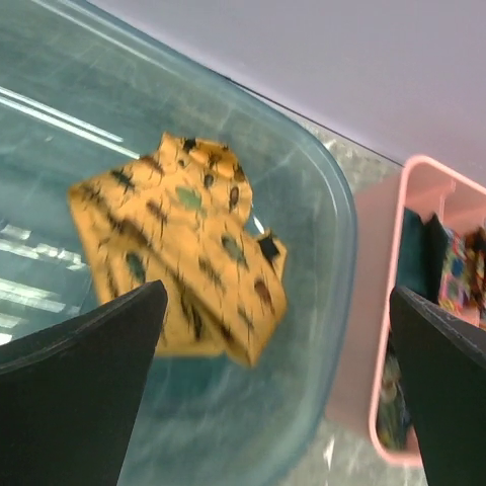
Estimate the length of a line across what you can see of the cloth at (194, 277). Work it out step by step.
Physical size ≈ 14.9 cm
Edges: (132, 161), (239, 361)
Apparent size = √((239 − 132)² + (361 − 161)²) = 227 px
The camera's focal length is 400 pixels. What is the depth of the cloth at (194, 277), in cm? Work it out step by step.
Depth = focal length × physical size / apparent size = 400 × 14.9 / 227 = 26.3 cm
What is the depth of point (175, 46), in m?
0.323
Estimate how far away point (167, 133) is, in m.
0.310
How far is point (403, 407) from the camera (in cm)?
28.5
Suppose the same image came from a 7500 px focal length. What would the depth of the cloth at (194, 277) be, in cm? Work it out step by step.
Depth = focal length × physical size / apparent size = 7500 × 14.9 / 227 = 492.3 cm
